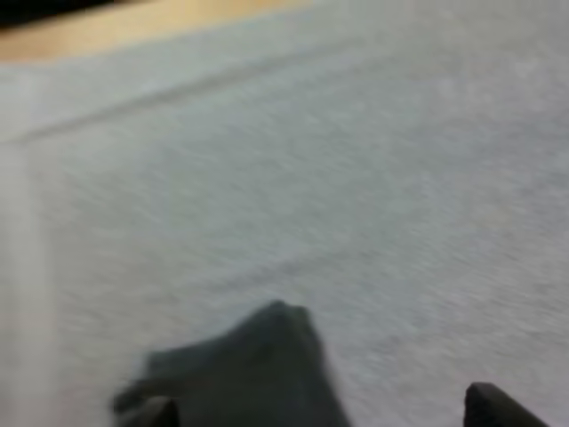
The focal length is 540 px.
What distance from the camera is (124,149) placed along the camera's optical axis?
0.401 metres

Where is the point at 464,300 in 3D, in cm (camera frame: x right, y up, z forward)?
(11.2, -5.1, 35.9)

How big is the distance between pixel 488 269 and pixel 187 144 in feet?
0.758

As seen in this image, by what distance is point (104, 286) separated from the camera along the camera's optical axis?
0.367 meters

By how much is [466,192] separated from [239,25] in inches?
8.59

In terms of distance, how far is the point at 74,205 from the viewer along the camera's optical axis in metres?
0.387

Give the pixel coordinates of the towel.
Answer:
[253,374]

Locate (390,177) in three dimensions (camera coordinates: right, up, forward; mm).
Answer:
(70, 33, 395)

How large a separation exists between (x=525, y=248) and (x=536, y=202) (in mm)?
38

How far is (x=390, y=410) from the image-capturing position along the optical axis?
0.340 m

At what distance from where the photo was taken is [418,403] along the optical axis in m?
0.341

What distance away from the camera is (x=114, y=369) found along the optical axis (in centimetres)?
35.0

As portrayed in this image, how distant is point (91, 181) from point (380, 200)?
0.208 metres

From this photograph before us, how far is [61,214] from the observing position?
0.385 m

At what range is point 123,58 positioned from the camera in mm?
423
